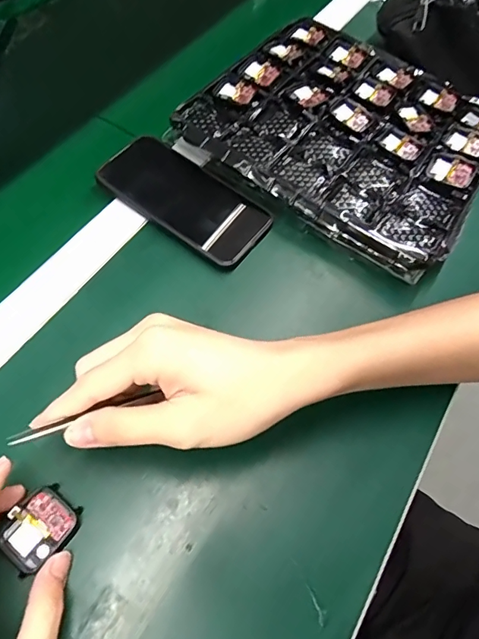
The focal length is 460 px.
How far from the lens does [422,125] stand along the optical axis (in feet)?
1.585

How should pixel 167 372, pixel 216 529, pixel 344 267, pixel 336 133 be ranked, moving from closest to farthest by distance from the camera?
pixel 167 372, pixel 216 529, pixel 344 267, pixel 336 133

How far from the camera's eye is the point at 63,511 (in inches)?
11.57

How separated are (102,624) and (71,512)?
0.066m

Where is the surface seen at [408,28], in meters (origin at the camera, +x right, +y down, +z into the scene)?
(0.197, -0.341, 0.538)

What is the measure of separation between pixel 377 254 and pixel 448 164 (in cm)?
14.1

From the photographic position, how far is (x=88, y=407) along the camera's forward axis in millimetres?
263

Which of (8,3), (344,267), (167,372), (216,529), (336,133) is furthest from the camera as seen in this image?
(8,3)

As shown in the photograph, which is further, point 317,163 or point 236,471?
point 317,163

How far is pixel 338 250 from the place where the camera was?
421 mm

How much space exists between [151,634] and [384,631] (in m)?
0.289

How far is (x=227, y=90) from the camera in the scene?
0.476 metres

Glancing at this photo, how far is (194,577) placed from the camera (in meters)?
0.294

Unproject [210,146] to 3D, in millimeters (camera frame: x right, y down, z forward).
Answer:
(-28, -163, 425)

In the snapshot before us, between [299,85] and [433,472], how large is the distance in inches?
45.29

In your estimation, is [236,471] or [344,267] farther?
[344,267]

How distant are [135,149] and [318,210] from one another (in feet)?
0.617

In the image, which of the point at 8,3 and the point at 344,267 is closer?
the point at 344,267

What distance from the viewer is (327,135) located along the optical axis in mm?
468

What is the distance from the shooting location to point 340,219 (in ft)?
1.321

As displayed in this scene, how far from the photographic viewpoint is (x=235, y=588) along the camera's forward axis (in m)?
0.295

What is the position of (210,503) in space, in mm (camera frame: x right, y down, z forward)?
(-20, 124, 314)

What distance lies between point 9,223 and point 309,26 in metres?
0.450
